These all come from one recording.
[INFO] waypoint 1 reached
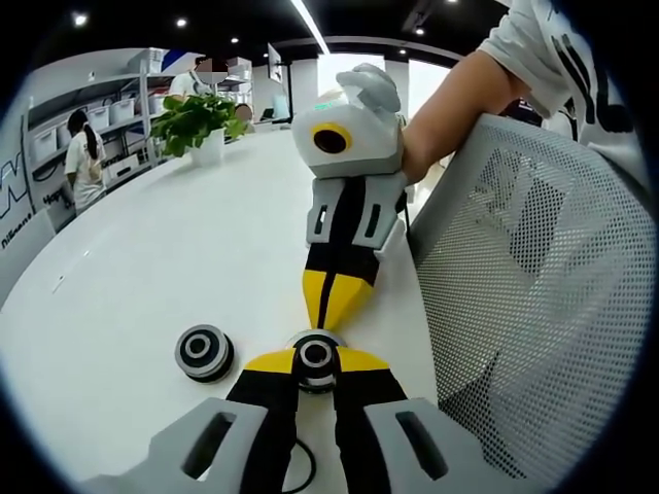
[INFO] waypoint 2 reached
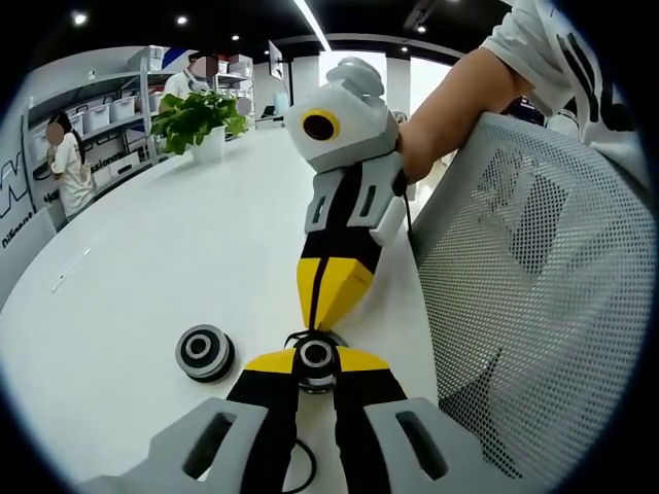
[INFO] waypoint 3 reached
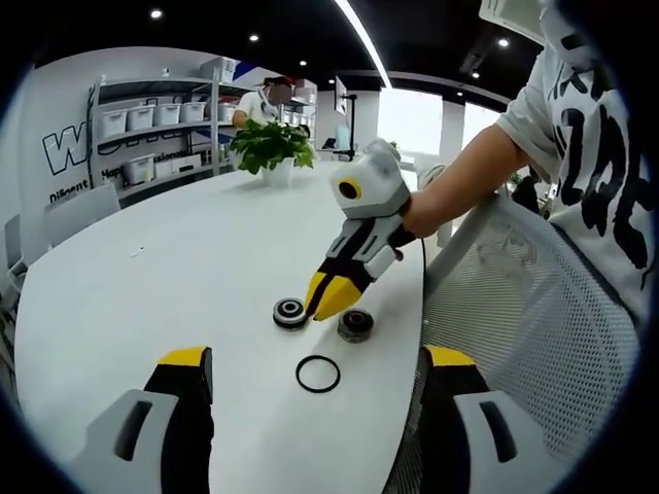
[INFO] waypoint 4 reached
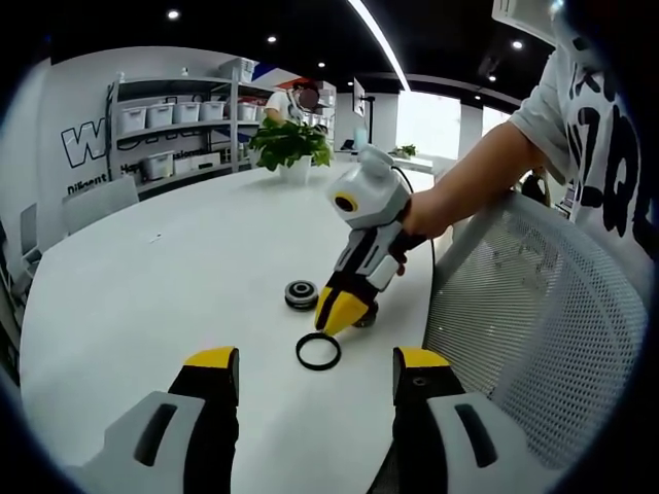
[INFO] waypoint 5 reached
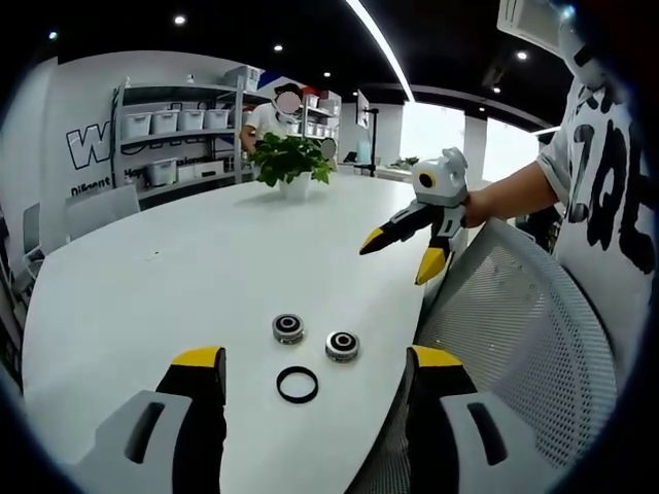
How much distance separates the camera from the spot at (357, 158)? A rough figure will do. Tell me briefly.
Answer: Maybe 208 cm.
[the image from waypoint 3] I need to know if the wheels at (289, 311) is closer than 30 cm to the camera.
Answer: yep
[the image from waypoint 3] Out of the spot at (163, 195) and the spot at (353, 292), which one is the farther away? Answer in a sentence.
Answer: The spot at (163, 195) is more distant.
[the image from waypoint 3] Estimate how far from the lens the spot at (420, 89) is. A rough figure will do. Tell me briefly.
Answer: Around 384 cm.
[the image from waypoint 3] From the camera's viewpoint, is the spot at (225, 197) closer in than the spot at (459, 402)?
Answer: nope
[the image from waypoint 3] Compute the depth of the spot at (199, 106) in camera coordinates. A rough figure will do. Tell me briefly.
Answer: Close to 171 cm.
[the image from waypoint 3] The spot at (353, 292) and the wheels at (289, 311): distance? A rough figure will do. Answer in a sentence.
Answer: I'd say 9 cm.
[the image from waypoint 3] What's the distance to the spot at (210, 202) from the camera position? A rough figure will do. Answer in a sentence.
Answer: It's 70 cm away.
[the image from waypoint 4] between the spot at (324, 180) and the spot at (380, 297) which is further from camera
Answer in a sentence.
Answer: I think the spot at (324, 180).
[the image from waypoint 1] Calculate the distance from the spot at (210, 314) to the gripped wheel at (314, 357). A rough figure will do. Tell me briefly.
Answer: Around 10 cm, point to point.
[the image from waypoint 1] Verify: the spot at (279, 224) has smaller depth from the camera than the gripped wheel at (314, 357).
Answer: nope
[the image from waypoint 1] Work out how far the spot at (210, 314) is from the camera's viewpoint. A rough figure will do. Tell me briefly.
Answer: Roughly 16 cm.
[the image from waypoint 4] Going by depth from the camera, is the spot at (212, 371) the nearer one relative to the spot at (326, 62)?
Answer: yep
